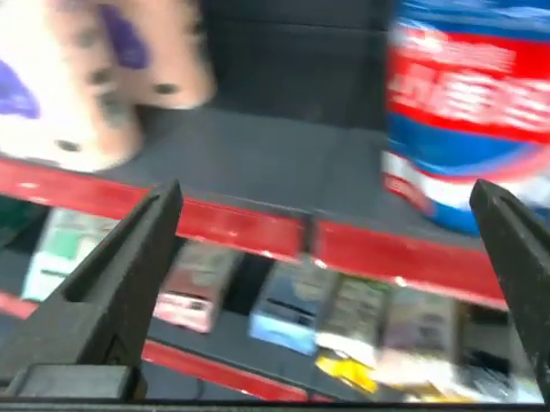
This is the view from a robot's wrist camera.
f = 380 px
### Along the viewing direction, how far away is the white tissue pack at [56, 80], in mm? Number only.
302

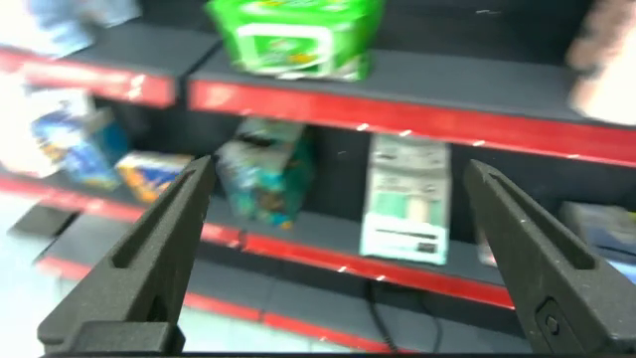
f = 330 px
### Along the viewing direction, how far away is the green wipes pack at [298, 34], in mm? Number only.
391

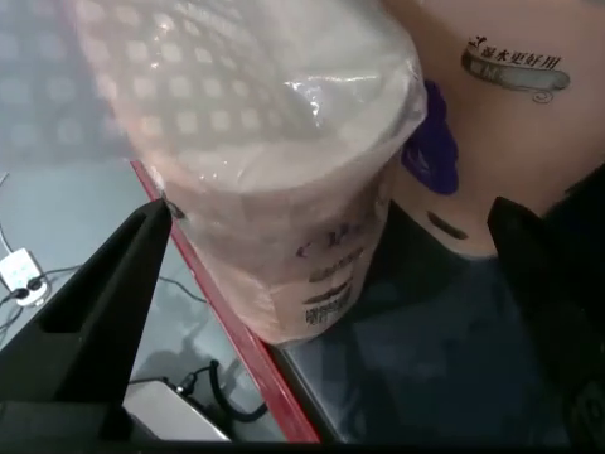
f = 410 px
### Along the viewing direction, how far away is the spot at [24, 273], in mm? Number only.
1147

